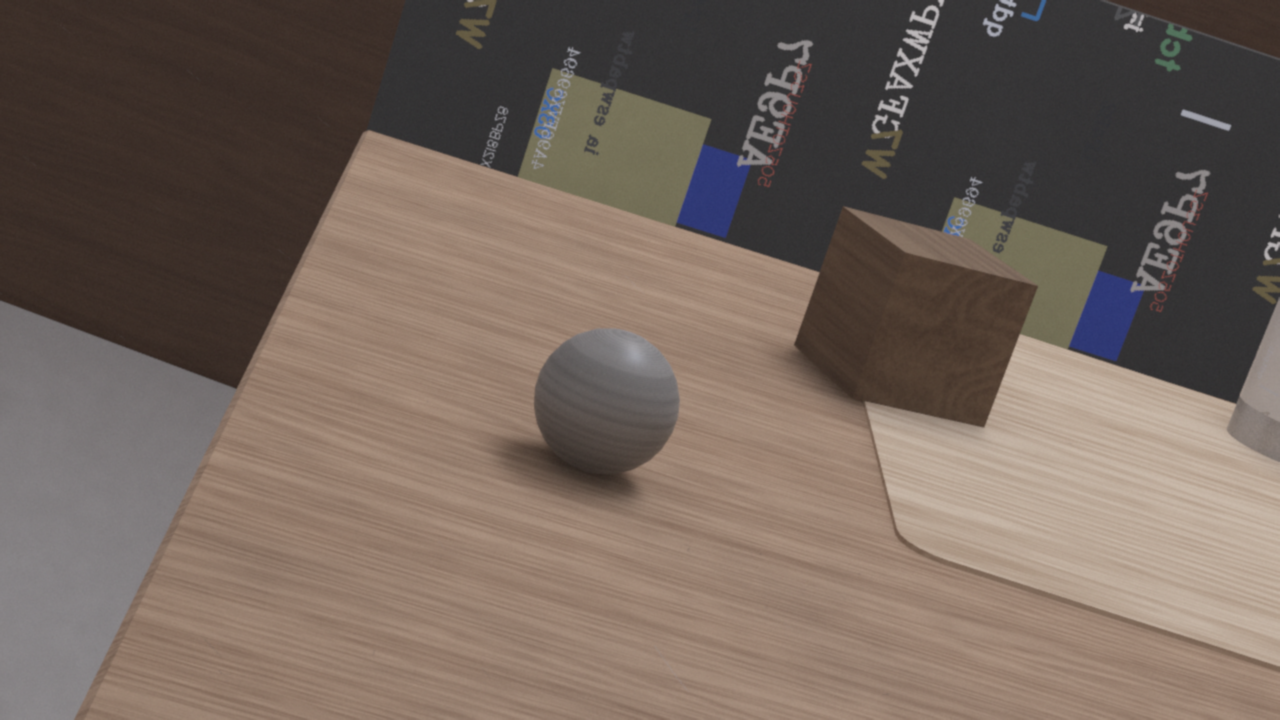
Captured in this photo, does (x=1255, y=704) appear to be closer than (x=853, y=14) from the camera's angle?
Yes

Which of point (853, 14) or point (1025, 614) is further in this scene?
point (853, 14)

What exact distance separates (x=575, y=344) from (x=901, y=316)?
205 millimetres

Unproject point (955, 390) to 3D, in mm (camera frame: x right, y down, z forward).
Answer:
(110, 11, 836)

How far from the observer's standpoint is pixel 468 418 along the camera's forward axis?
667mm

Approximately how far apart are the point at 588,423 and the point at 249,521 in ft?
0.399

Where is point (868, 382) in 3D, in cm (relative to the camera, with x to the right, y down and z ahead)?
(7.9, 0.8, 82.3)

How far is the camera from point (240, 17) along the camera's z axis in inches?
135.14

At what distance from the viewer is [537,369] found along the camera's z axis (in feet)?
2.419

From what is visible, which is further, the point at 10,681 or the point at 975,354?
the point at 10,681

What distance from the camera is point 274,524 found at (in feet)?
1.785

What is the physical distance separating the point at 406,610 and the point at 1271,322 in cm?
54.1

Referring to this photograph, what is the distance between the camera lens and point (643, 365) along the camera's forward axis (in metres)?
0.639

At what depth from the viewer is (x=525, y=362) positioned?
740 mm

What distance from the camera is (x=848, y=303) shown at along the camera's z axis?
84.0 cm

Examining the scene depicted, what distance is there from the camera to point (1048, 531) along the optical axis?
0.743 m

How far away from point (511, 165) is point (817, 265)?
18.7cm

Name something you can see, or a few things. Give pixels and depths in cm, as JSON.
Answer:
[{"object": "block", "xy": [914, 318], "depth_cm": 82.0}]
